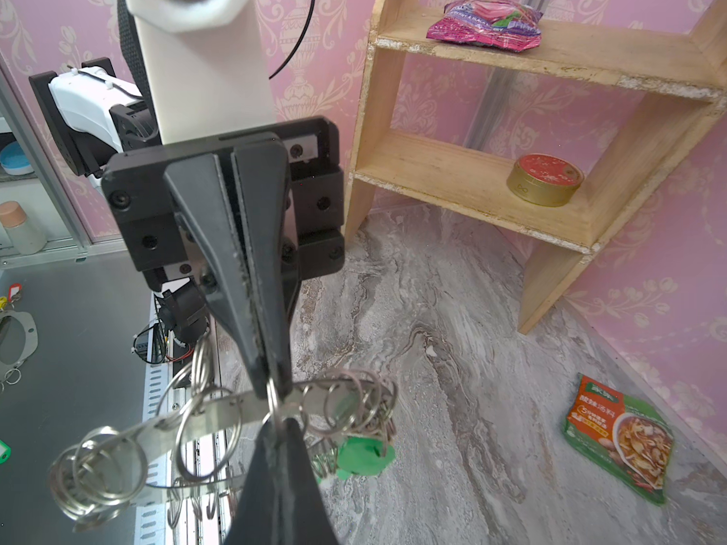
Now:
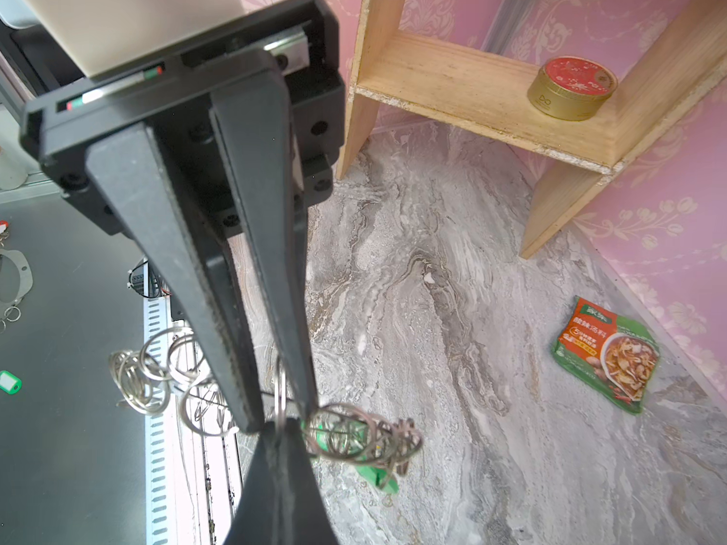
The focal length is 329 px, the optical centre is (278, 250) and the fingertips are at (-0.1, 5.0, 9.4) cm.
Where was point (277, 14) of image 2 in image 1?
[294, 123]
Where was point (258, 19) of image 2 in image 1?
[280, 124]
